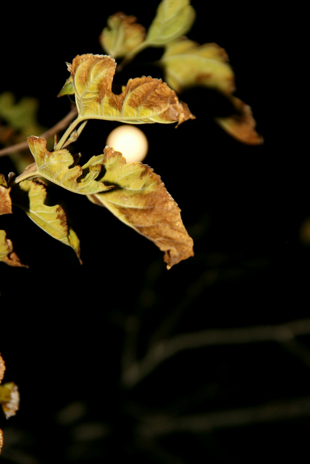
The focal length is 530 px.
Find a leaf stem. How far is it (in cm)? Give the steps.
Location: (67, 134)
Endpoints: (54, 151), (78, 118)
Apparent size = √((78 − 54)² + (151 − 118)²) = 41 px
Actual size ≈ 2.6 cm
Distance = focal length × actual size / apparent size = 530 × 2.6 / 41 = 33.6 cm
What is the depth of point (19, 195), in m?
0.344
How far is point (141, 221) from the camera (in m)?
0.347
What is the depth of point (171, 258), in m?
0.350
